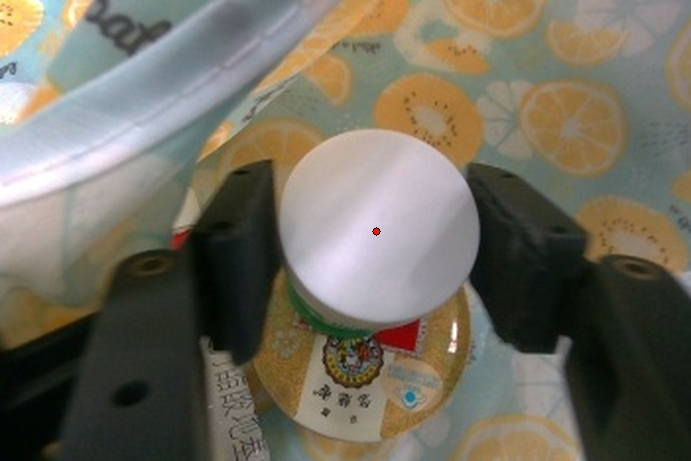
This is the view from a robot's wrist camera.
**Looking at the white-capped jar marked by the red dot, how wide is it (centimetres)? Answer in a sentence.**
To fit around the white-capped jar marked by the red dot, the fingers should spread 3.7 cm.

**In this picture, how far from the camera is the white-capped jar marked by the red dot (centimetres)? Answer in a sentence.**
From the viewpoint of this photo, the white-capped jar marked by the red dot is 7.7 cm away.

